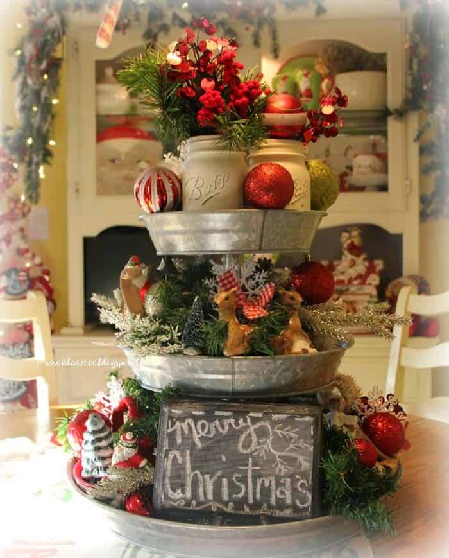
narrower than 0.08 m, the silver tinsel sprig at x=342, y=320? yep
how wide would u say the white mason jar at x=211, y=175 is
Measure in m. 0.09 m
